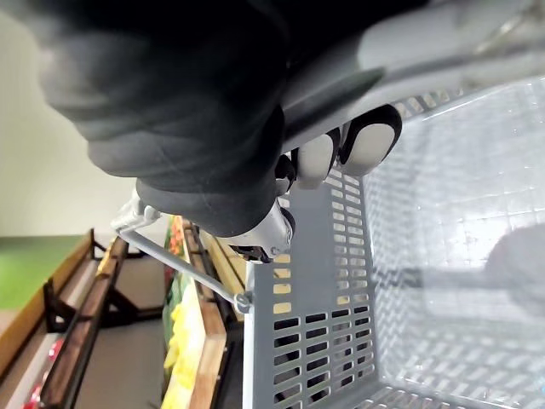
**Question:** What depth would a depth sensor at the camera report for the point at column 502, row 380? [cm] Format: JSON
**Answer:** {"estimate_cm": 22.6}

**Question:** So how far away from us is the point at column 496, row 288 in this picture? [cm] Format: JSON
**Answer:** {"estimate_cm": 24.1}

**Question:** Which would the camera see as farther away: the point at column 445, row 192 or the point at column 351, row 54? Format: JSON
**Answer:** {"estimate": "point at column 445, row 192"}

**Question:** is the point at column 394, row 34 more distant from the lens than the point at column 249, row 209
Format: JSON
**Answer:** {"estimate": false}

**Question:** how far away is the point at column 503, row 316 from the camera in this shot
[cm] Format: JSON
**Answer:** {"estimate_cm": 23.5}

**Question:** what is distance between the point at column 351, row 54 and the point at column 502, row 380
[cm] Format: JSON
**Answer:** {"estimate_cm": 31.7}

